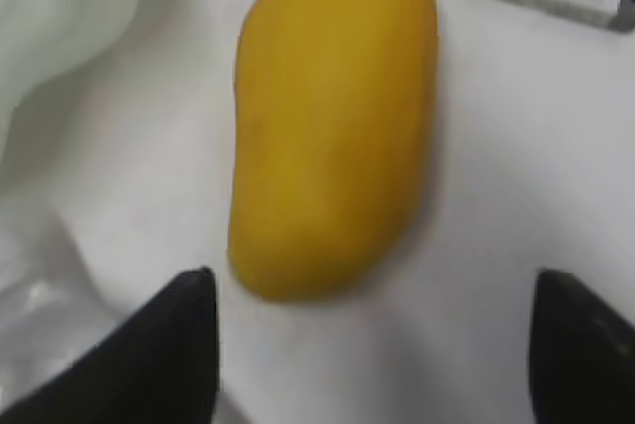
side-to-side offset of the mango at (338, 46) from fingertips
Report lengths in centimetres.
0.9 cm to the left.
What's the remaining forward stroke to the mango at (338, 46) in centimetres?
9.6 cm.
